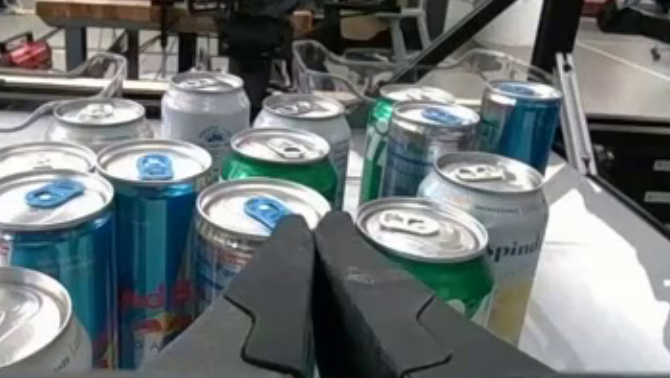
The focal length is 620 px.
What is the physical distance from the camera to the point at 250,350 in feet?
0.206

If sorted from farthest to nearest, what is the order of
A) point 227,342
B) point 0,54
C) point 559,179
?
point 0,54 > point 559,179 > point 227,342

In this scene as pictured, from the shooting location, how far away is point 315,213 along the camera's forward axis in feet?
0.821

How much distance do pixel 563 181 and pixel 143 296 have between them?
52.8cm

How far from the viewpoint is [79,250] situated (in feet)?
0.751

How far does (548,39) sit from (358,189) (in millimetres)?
361

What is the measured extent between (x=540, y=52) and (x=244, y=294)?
811 mm

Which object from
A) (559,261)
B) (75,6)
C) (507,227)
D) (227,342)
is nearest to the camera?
(227,342)

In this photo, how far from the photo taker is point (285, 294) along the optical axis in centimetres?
7.6

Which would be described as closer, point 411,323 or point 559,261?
point 411,323

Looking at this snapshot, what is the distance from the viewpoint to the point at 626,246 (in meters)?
0.561

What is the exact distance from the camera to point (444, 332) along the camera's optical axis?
0.069 metres

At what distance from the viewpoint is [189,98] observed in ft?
1.433

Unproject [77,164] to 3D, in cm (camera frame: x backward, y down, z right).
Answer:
(-29.6, -1.2, -12.7)

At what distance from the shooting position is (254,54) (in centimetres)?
72.6

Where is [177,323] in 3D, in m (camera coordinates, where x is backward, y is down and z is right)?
(-0.289, 0.062, -0.074)

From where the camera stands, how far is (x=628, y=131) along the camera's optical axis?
33.87 inches

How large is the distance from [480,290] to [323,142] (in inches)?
5.25

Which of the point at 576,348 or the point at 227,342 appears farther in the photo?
the point at 576,348

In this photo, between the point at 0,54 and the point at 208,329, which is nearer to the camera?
the point at 208,329

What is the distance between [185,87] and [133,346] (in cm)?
21.4

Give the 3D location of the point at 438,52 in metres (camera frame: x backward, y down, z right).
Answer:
(-0.806, -0.175, 0.130)

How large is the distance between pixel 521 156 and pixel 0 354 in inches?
13.90
